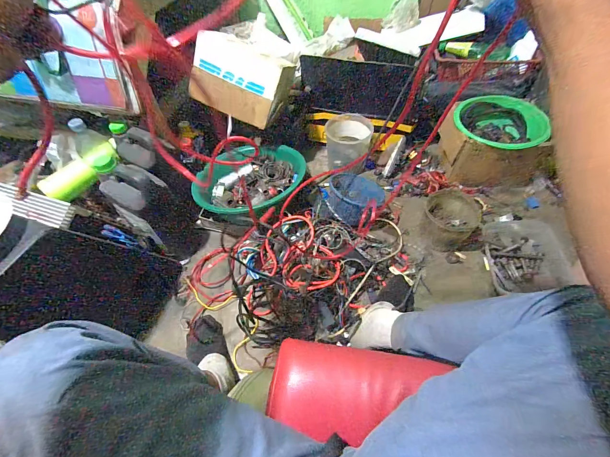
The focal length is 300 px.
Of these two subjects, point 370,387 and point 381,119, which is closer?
point 370,387

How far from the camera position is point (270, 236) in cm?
86.8

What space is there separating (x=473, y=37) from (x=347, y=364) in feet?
3.302

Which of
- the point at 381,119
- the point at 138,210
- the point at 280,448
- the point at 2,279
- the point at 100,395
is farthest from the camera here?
the point at 381,119

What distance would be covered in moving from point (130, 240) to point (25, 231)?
257mm

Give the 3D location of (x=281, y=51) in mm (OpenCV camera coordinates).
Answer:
(-89, -665, 1123)

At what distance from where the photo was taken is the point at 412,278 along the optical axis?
83.7cm

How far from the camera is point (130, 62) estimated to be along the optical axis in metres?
0.783

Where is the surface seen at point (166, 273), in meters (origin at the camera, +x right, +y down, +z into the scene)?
(-0.402, 0.130, 0.864)

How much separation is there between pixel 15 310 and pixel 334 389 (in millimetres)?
571

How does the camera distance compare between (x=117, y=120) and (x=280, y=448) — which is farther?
(x=117, y=120)

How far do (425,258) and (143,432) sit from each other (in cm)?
78.4

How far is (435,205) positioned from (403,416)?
67.3 cm

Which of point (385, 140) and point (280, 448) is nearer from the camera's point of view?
point (280, 448)

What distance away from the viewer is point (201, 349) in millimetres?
746

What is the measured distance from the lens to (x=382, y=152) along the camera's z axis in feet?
3.598

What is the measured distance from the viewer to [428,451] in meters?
0.385

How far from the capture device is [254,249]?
88.0cm

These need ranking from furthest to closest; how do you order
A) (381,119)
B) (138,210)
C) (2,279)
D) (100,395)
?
(381,119)
(138,210)
(2,279)
(100,395)

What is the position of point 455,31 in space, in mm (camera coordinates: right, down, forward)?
(482, -631, 957)

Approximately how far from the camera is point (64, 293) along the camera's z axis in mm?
614

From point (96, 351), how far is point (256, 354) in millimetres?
474

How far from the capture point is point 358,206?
0.968m
